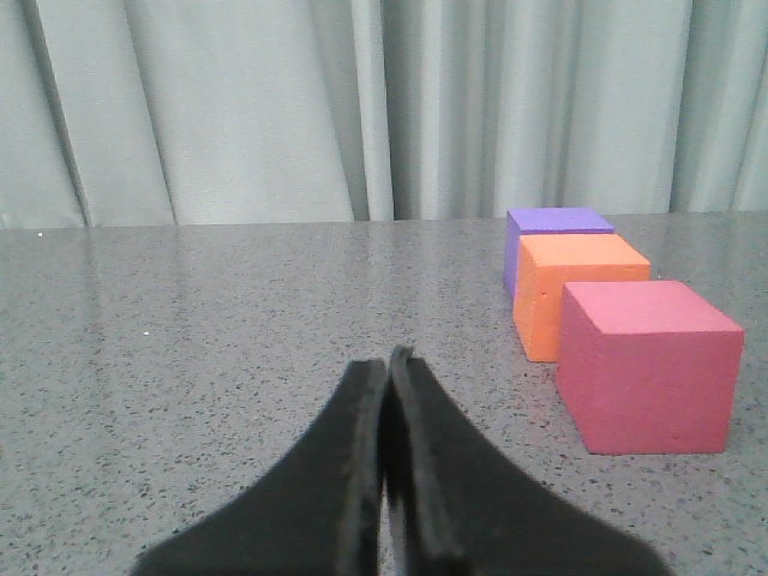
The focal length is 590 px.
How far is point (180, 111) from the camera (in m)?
0.626
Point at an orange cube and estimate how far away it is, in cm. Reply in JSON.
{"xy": [553, 258], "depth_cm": 33.5}
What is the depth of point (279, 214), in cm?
65.6
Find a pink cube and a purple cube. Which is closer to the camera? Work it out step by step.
Pink cube: pixel (649, 353), depth ≈ 24.4 cm
Purple cube: pixel (523, 221), depth ≈ 41.6 cm
Comparison: 24.4 < 41.6
Closer to the camera: pink cube
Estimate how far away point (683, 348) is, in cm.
24.4
